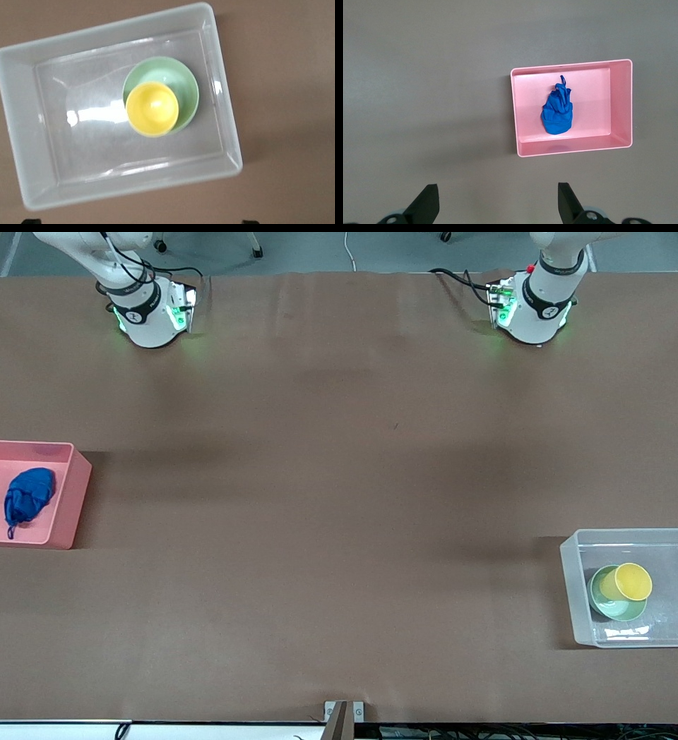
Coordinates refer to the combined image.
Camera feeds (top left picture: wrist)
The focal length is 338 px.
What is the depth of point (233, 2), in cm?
55.3
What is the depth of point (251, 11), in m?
0.551
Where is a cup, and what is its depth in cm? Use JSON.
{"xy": [152, 111], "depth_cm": 48.7}
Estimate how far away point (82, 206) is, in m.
0.583
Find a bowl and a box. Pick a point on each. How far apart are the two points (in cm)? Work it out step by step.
Bowl: pixel (182, 78), depth ≈ 54.5 cm
Box: pixel (20, 127), depth ≈ 50.7 cm
Difference across the image ≈ 25.8 cm
Depth difference = 54.5 - 50.7 = 3.8 cm
Straight-line distance = √(difference across the image² + depth difference²) = √(25.8² + 3.8²) = 26.1 cm
